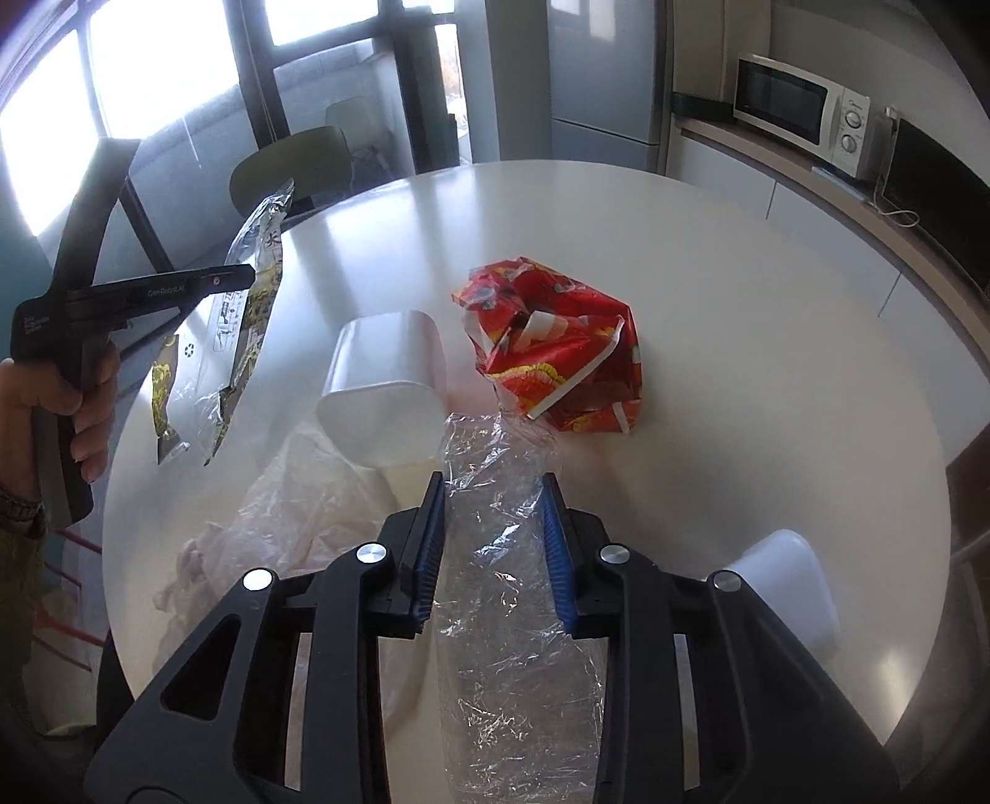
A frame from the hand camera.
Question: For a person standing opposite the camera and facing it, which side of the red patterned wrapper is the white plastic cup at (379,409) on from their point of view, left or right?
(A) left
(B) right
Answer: (B) right

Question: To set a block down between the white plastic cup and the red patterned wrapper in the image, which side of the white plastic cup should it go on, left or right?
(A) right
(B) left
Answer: (A) right

